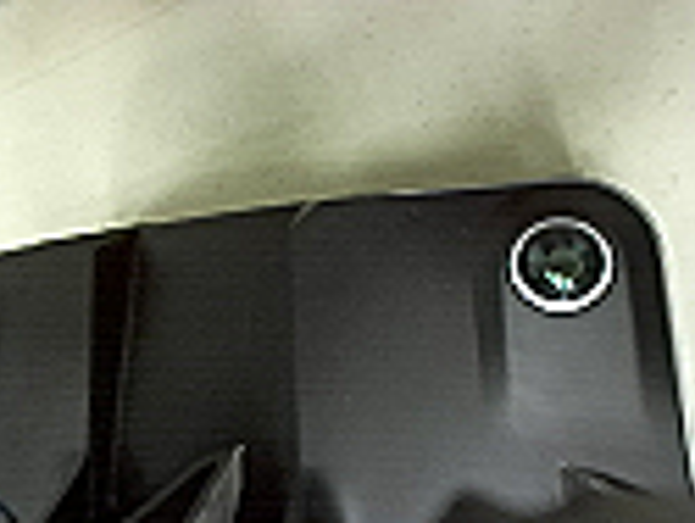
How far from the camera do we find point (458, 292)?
1.008 ft

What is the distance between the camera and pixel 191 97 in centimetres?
73.8

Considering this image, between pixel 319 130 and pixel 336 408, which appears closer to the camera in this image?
pixel 336 408

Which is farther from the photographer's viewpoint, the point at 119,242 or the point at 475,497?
the point at 119,242

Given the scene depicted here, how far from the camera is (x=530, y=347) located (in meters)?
0.288

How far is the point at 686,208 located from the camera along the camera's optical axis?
1.644ft

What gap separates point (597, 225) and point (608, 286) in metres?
0.035

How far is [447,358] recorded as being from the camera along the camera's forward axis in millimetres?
307

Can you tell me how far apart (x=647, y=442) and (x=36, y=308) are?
18.46 inches

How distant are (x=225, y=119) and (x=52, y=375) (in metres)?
0.430

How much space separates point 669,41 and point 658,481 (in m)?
0.444

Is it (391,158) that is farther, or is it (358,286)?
(391,158)

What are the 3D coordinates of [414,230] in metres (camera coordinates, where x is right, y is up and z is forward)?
(0.042, 0.020, 0.323)

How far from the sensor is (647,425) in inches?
10.52

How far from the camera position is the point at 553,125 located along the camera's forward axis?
21.70 inches

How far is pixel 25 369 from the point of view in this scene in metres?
0.432

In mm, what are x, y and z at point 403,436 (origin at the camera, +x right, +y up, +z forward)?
(34, -109, 313)

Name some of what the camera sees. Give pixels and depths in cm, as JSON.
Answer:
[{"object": "pale speckled floor", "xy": [275, 91], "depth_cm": 68.7}]
